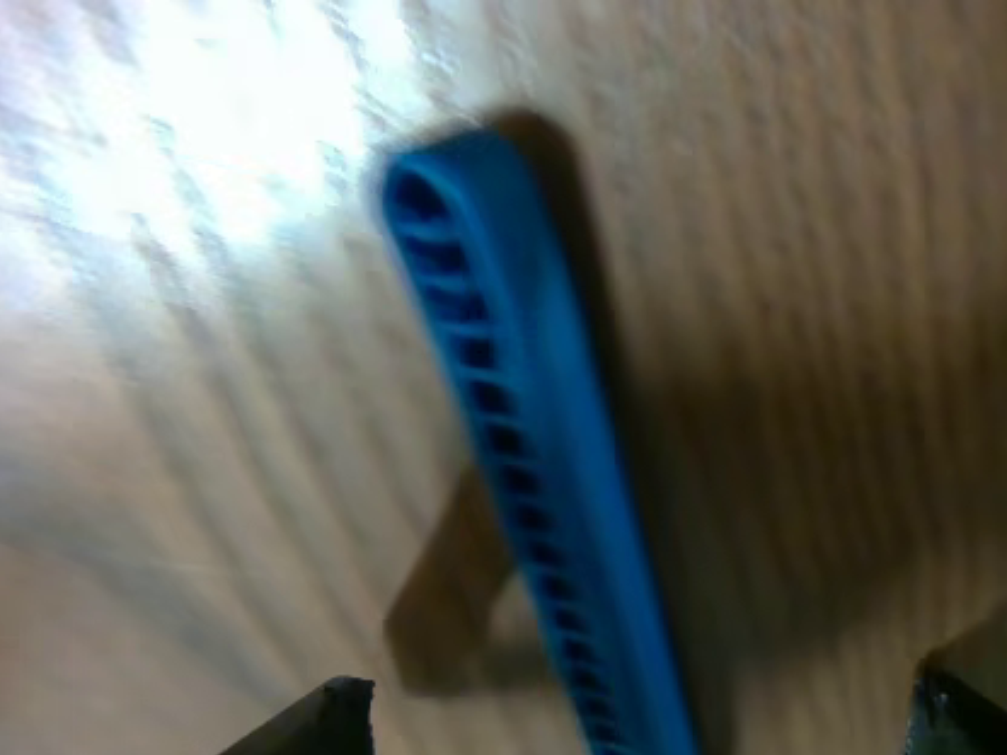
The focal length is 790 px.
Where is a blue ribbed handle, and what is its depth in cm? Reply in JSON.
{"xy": [465, 216], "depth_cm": 5.9}
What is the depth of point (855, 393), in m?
0.076
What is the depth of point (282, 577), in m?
0.094
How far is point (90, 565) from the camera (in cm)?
9.5
